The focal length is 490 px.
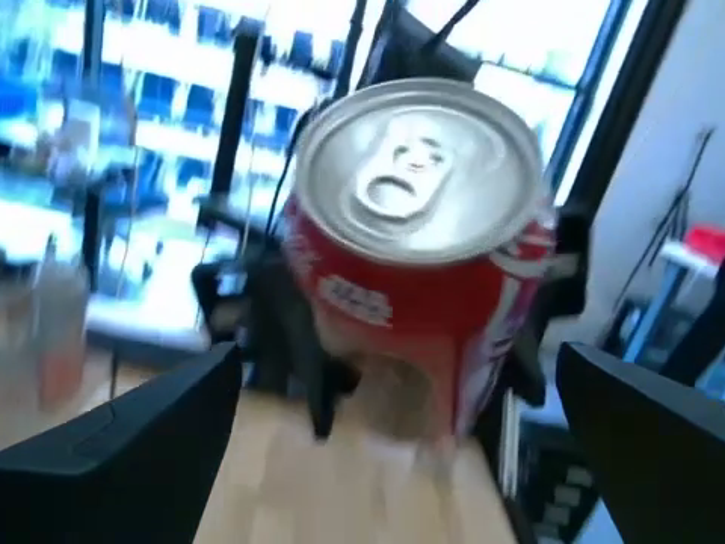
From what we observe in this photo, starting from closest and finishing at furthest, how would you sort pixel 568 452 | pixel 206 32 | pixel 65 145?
pixel 568 452, pixel 65 145, pixel 206 32

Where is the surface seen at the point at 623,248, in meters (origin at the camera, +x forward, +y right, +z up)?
(3.406, 1.794, 0.162)

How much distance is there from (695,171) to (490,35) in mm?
1608

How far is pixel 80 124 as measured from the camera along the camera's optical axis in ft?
7.194

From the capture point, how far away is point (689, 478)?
0.228 ft

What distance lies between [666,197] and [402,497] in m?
3.393

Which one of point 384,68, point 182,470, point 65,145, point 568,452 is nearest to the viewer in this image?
point 182,470

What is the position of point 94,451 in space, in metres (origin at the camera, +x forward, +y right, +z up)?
(0.059, -0.033, -0.022)

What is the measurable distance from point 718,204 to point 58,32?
4015 mm

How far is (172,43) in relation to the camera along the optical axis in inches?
90.67

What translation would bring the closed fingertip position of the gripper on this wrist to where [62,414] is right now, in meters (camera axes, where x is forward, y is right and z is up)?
(0.307, -0.270, -0.105)

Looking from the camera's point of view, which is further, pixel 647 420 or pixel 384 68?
pixel 384 68

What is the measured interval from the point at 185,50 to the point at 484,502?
7.772ft

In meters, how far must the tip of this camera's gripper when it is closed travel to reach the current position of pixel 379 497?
0.580

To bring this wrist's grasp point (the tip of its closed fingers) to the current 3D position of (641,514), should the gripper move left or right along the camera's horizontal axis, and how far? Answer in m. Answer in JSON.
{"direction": "right", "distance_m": 0.038}

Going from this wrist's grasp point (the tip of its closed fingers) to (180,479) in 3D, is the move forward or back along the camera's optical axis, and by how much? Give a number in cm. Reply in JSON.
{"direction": "back", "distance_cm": 3.3}

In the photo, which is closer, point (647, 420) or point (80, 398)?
point (647, 420)

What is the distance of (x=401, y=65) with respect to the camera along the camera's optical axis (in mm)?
270

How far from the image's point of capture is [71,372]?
425mm

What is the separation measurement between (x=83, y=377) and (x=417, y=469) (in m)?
0.458

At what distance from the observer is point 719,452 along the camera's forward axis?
0.212ft

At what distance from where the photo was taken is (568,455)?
80.7cm

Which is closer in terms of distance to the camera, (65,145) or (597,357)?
(597,357)

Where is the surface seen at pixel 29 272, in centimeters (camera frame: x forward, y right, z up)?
(32.1, -22.5, 0.0)

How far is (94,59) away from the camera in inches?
92.22

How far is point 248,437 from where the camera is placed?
662 mm

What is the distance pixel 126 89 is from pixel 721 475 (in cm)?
279.2
